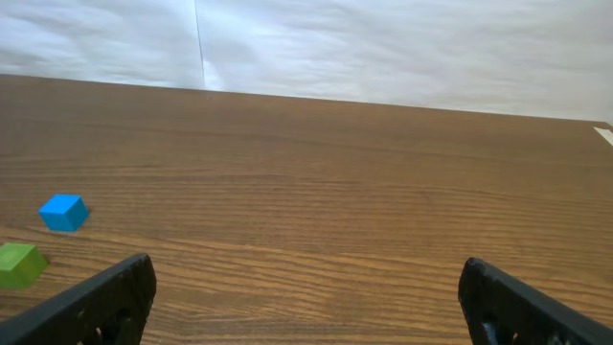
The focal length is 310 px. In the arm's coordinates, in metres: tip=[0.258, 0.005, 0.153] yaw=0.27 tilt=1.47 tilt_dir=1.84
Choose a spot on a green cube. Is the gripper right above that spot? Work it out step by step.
Green cube: pixel (19, 264)
Spot straight below the gripper: below the image
Offset right in the image ≈ -0.230 m
Offset up in the image ≈ 0.101 m
Image right, in the arm's axes = (cos(yaw), sin(yaw)) = (cos(0.27), sin(0.27)) = (0.964, 0.267)
Image up, in the arm's axes = (-sin(yaw), cos(yaw)) = (-0.267, 0.964)
Move = offset right * image right + offset up * image up = -0.230 * (0.964, 0.267) + 0.101 * (-0.267, 0.964) = (-0.249, 0.036) m
Goal = tip + move = (0.258, 0.005) + (-0.249, 0.036) = (0.009, 0.041) m
Length of the move = sqrt((-0.249)^2 + 0.036^2) = 0.252 m
Lined up (within 0.02 m)? 0.252 >= 0.02, so no
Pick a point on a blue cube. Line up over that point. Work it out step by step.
Blue cube: pixel (63, 211)
Spot straight below the gripper: below the image
Offset right in the image ≈ -0.235 m
Offset up in the image ≈ 0.164 m
Image right, in the arm's axes = (cos(yaw), sin(yaw)) = (cos(0.27), sin(0.27)) = (0.964, 0.267)
Image up, in the arm's axes = (-sin(yaw), cos(yaw)) = (-0.267, 0.964)
Move = offset right * image right + offset up * image up = -0.235 * (0.964, 0.267) + 0.164 * (-0.267, 0.964) = (-0.270, 0.095) m
Goal = tip + move = (0.258, 0.005) + (-0.270, 0.095) = (-0.012, 0.100) m
Length of the move = sqrt((-0.270)^2 + 0.095^2) = 0.286 m
Lined up to begin with (within 0.02 m)? 0.286 >= 0.02, so no
